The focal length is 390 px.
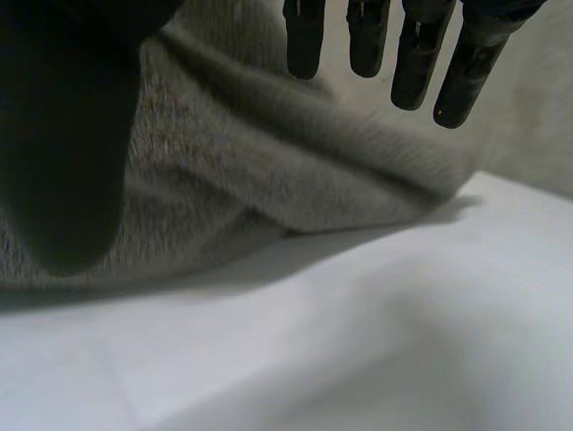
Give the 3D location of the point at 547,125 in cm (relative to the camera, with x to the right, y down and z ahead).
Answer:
(33.6, -11.6, 49.0)

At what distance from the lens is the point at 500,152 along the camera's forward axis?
54.2 centimetres

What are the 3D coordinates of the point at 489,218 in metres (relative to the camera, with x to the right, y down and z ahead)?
(0.228, 0.004, 0.429)

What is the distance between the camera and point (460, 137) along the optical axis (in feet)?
1.92

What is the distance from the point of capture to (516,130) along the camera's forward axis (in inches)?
20.51

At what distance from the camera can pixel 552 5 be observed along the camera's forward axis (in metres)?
0.46

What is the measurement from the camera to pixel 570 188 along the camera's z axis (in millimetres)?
481

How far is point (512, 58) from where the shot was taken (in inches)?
20.05

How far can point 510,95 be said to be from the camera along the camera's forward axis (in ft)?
1.70

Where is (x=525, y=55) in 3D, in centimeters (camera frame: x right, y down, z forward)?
(31.1, -20.8, 49.6)

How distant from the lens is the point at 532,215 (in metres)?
0.44

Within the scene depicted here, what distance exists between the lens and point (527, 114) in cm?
50.7
